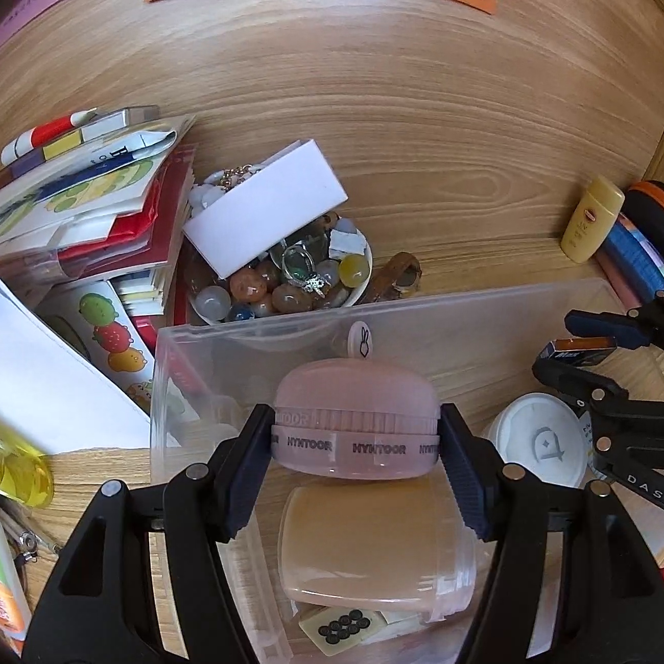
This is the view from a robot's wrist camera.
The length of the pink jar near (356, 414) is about 52 millimetres.
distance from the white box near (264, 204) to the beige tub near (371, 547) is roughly 140 millimetres
